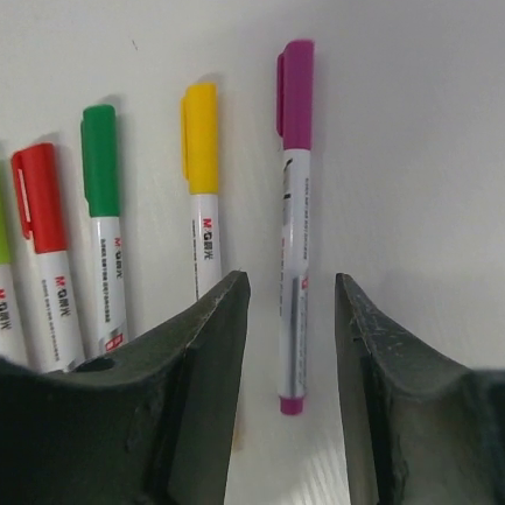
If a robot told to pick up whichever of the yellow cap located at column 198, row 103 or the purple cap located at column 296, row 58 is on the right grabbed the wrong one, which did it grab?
the yellow cap
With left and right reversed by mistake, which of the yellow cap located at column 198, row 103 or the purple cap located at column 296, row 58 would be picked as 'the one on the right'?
the yellow cap
